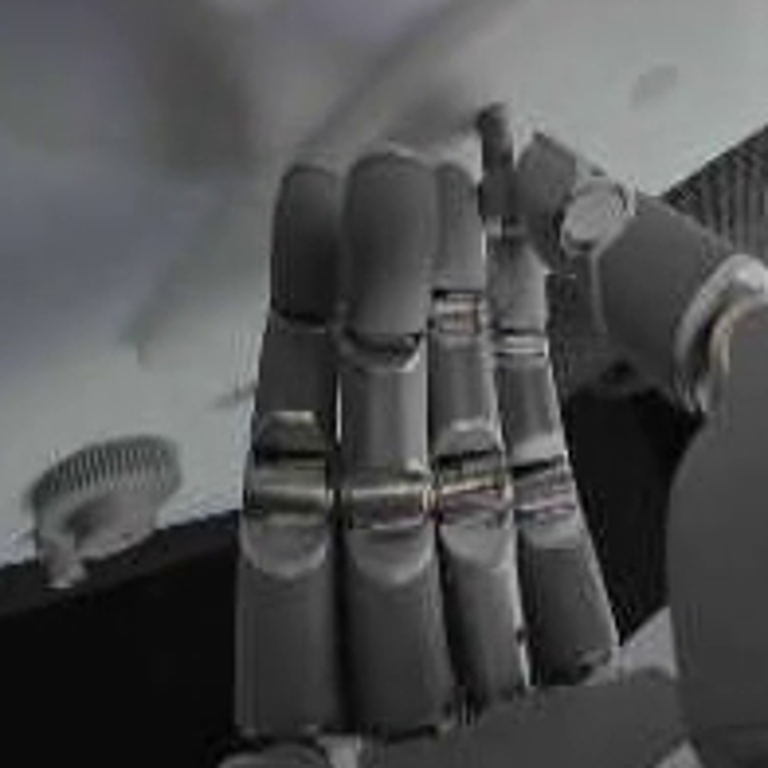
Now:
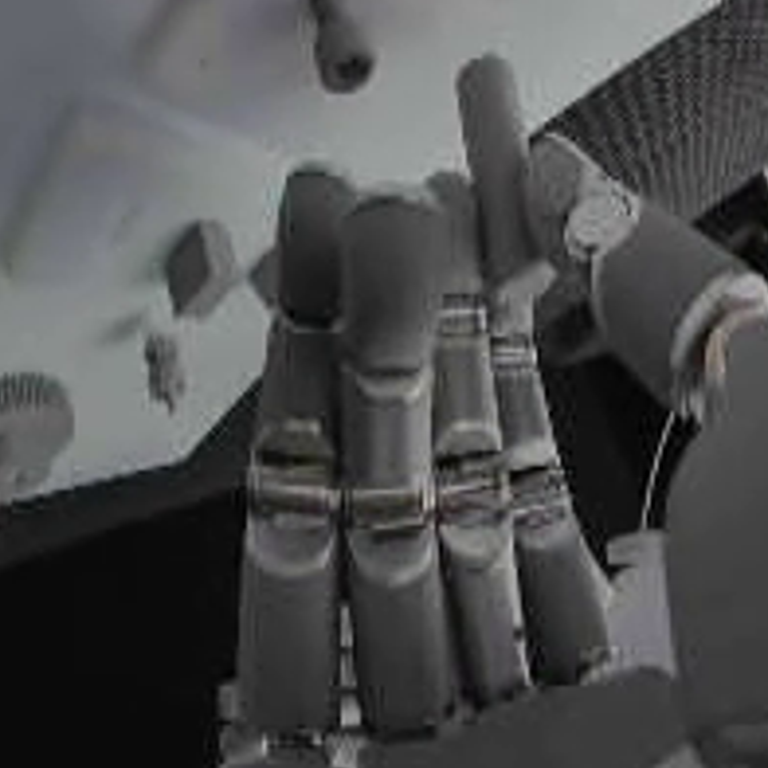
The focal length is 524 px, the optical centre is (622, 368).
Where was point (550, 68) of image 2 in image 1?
[666, 157]
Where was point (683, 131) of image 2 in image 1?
[761, 196]
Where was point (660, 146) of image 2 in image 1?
[739, 211]
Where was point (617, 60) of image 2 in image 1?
[721, 147]
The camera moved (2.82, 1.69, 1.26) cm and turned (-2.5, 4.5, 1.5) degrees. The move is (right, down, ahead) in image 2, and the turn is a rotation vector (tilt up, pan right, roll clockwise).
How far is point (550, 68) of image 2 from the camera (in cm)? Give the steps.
In image 1: (666, 157)
Lens distortion: too large to triangulate
Depth ~ 19.7 cm
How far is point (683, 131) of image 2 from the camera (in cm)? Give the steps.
In image 1: (761, 196)
Lens distortion: too large to triangulate
Depth ~ 36.3 cm
